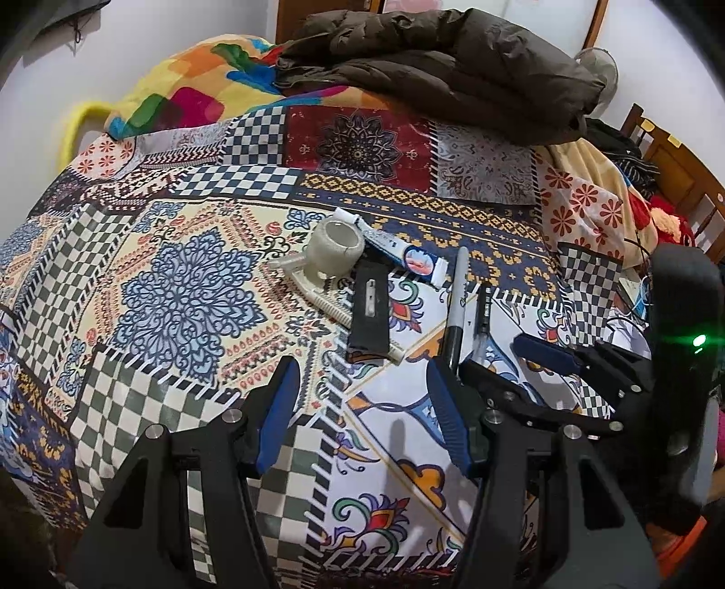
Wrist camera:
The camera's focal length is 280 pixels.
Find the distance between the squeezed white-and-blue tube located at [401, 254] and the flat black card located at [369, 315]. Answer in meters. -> 0.062
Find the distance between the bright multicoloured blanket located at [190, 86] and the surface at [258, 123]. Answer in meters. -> 0.254
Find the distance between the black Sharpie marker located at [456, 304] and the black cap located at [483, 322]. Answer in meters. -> 0.026
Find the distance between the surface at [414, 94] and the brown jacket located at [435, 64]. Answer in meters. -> 0.056
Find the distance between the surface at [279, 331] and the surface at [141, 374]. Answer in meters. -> 0.106
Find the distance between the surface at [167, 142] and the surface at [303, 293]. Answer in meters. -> 0.450
